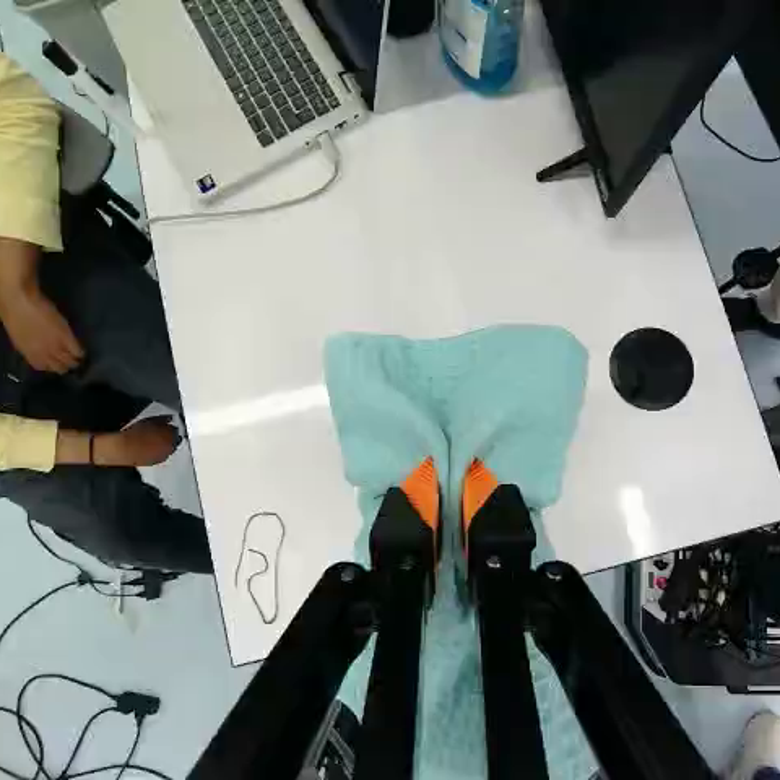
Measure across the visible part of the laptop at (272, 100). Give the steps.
Actual size ≈ 27.1 cm
Opposite edges: (143, 100), (371, 100)
Apparent size = 371 - 143 = 228 px
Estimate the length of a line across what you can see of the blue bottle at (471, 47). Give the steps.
Actual size ≈ 8.5 cm
Opposite edges: (442, 47), (519, 47)
Apparent size = 519 - 442 = 77 px
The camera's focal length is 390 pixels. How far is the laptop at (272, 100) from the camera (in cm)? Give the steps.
Depth = focal length · actual size / apparent size = 390 · 27.1 / 228 = 46.4 cm
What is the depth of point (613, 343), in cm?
41.2
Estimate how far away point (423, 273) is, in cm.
42.6
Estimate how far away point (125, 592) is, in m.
1.161
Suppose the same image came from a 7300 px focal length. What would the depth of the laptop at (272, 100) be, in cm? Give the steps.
Depth = focal length · actual size / apparent size = 7300 · 27.1 / 228 = 867.7 cm
